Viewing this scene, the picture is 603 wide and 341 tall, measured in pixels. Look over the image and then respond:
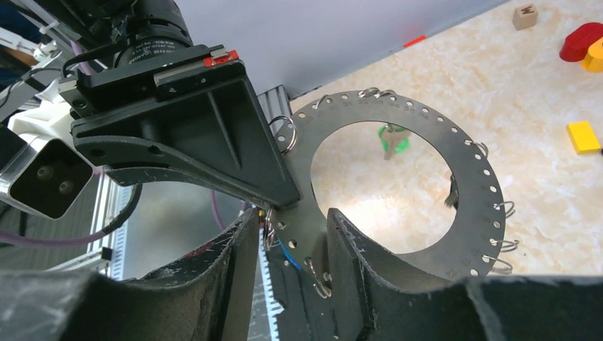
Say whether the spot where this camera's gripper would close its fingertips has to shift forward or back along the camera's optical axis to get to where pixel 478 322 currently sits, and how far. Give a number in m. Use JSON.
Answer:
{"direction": "back", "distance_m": 0.117}

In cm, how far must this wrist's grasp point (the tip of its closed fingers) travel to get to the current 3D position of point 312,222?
1.3

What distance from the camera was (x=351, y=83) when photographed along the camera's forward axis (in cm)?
69.5

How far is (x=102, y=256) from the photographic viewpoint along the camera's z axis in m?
0.698

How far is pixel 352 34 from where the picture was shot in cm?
69.2

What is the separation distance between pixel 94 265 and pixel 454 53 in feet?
3.036

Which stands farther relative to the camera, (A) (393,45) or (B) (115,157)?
(A) (393,45)

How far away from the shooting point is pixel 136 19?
0.203 m

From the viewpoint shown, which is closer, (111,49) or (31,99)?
(111,49)

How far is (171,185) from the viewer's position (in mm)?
753

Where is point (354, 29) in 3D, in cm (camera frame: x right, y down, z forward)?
(11.8, -31.9, 68.2)

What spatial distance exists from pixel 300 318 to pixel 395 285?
1.589ft

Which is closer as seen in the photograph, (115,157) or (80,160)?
(115,157)

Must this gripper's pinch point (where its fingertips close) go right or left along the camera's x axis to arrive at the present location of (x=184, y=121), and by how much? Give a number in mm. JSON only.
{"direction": "left", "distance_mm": 62}

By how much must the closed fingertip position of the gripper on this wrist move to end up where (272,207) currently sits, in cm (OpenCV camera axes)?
(-1.1, -0.2, 1.0)

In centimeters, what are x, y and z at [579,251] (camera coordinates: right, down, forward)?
(37.4, 10.6, 41.0)

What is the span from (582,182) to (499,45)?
30.6 cm

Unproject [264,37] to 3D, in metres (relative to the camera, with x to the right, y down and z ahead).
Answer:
(-0.079, -0.290, 0.656)

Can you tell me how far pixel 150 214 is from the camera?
73.4 centimetres

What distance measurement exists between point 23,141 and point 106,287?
194mm

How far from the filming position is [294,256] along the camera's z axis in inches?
5.84

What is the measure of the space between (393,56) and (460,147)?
0.567 metres

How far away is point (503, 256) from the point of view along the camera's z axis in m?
0.440

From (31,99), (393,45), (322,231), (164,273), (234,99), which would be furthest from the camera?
(393,45)

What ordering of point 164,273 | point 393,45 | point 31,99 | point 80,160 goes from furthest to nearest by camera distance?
point 393,45 > point 31,99 > point 80,160 > point 164,273

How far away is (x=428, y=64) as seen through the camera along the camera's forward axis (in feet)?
2.100

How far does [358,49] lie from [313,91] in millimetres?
145
